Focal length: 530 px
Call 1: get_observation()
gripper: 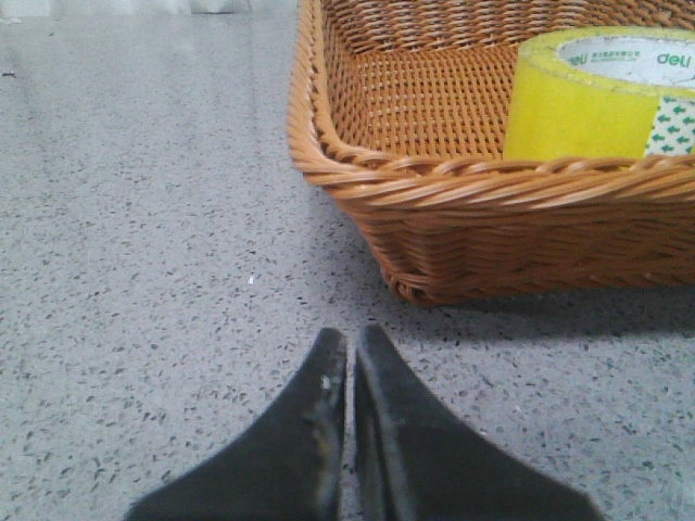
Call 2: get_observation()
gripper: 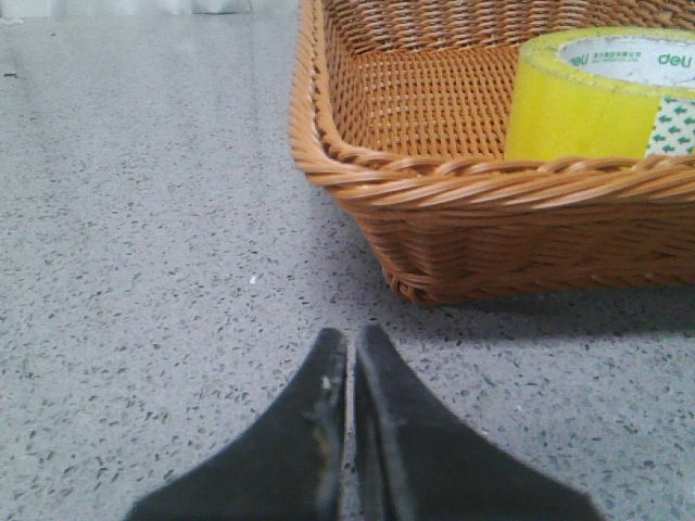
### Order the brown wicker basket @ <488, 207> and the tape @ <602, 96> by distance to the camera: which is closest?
brown wicker basket

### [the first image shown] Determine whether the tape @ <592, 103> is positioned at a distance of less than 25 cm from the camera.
Yes.

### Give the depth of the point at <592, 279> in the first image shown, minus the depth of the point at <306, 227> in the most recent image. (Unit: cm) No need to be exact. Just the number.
-5

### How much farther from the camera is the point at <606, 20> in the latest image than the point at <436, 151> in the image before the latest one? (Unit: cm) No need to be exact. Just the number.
10

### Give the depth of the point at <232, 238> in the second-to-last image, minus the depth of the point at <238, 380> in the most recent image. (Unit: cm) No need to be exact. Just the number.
6

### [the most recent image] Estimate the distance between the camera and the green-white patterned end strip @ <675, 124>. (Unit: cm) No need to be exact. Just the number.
18

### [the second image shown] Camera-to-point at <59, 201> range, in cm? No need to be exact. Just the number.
27

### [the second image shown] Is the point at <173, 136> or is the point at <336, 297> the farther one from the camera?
point at <173, 136>

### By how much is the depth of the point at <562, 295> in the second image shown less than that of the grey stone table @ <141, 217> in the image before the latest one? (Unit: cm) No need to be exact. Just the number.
5

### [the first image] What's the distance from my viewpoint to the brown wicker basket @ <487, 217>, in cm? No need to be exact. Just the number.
15

